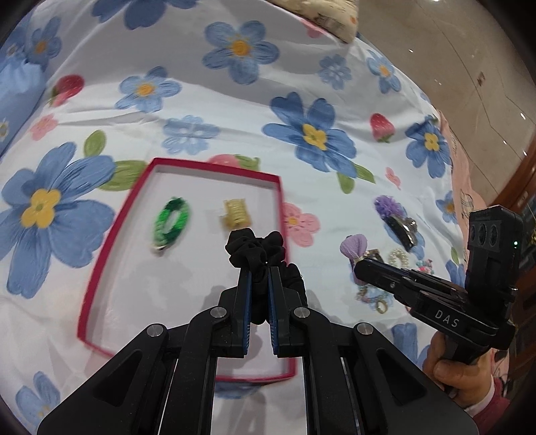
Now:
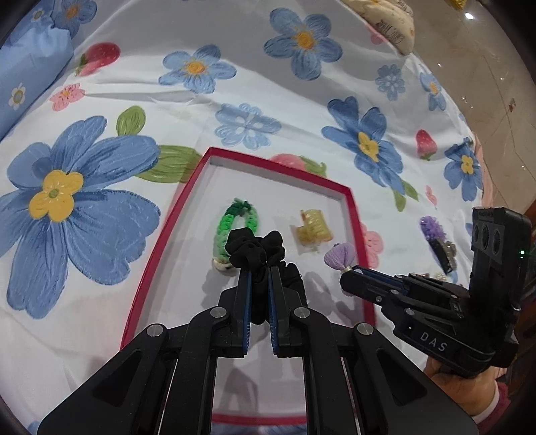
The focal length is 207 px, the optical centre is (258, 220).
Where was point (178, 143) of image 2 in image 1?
[130, 158]
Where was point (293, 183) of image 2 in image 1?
[226, 178]
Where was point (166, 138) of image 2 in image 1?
[121, 154]
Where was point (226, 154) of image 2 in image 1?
[168, 162]
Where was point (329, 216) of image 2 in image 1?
[259, 203]
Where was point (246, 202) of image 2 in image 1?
[180, 199]
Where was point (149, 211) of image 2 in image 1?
[107, 213]
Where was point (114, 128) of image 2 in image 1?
[82, 151]
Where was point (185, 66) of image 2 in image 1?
[137, 89]
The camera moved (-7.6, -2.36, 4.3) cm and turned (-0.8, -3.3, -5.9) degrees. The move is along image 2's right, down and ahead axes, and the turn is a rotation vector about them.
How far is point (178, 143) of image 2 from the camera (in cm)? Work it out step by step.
In image 1: (130, 158)
Lens distortion: too large to triangulate
Estimated depth ≈ 25.7 cm
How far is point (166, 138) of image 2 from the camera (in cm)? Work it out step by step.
In image 1: (121, 154)
Lens distortion: too large to triangulate
Estimated depth ≈ 25.3 cm
